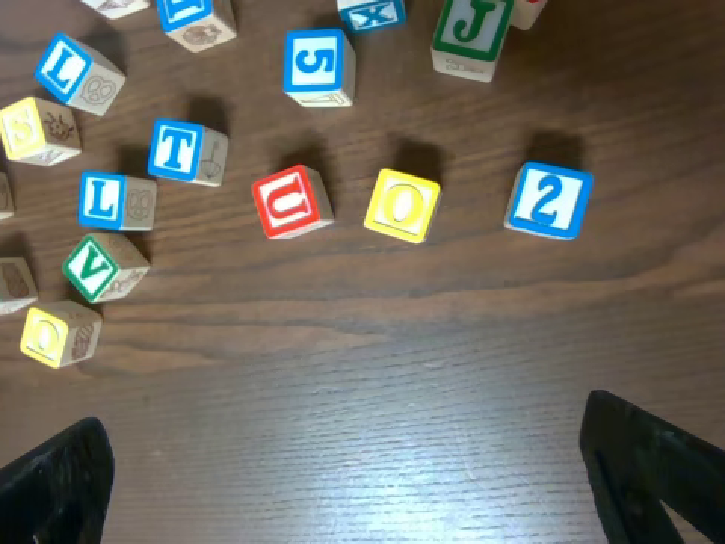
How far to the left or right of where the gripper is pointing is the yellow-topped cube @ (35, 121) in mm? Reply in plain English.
Approximately 173 mm to the left.
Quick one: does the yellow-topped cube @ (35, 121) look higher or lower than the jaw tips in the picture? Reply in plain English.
The yellow-topped cube @ (35, 121) is higher in the picture.
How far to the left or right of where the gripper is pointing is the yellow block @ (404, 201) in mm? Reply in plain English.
Approximately 34 mm to the right.
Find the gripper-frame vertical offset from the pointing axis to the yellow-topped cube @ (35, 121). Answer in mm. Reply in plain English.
It's 32 mm up.
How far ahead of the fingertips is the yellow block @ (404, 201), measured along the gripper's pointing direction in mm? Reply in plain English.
About 154 mm.
